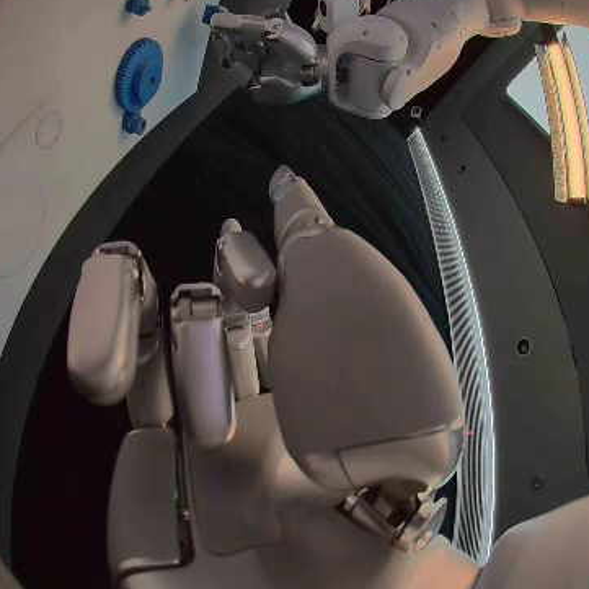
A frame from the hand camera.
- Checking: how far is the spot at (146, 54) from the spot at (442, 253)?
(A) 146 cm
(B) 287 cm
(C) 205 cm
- (C) 205 cm
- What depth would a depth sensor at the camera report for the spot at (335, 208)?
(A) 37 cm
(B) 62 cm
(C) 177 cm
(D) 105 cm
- (D) 105 cm
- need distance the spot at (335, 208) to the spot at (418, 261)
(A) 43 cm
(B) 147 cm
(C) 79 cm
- (C) 79 cm
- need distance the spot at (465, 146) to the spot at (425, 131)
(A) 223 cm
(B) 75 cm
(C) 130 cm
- (B) 75 cm
